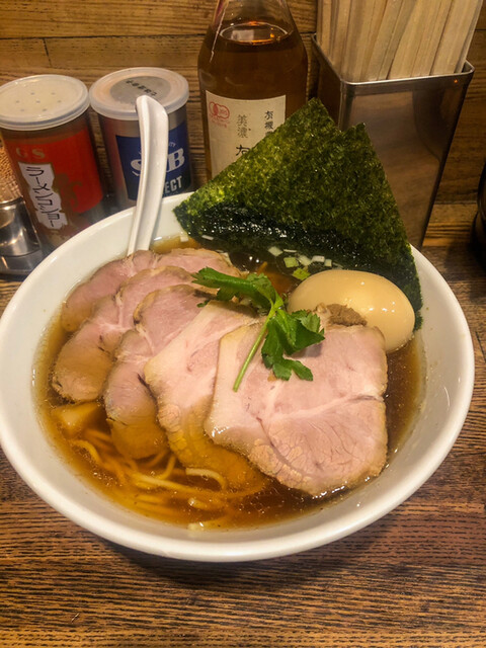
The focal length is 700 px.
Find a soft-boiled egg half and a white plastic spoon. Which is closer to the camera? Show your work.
Soft-boiled egg half: pixel (360, 300), depth ≈ 34.6 cm
White plastic spoon: pixel (150, 170), depth ≈ 39.0 cm
Compare the depths: 34.6 < 39.0
Closer: soft-boiled egg half
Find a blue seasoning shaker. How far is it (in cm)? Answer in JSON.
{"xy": [128, 130], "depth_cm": 39.9}
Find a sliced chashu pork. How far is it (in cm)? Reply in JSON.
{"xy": [306, 410], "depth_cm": 30.8}
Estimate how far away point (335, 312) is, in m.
0.332
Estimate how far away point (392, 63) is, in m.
0.371
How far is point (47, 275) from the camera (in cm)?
35.8
